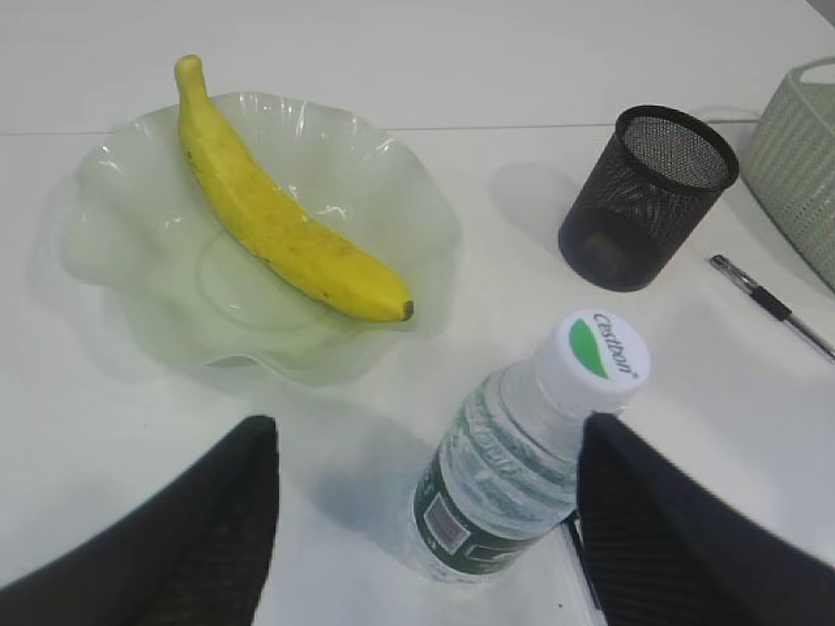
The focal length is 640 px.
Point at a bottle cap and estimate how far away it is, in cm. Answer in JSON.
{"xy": [592, 361], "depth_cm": 19.6}
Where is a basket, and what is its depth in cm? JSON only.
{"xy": [789, 157], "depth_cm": 53.3}
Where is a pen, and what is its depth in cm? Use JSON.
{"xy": [740, 279], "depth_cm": 50.2}
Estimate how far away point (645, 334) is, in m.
0.450
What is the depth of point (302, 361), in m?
0.375
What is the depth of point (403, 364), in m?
0.392
